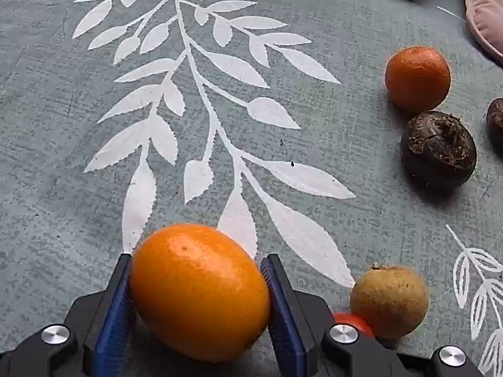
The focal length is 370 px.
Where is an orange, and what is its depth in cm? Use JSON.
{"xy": [198, 289], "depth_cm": 9.5}
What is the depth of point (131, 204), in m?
0.154
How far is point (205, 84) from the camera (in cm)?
20.2
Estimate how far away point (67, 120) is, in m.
0.187
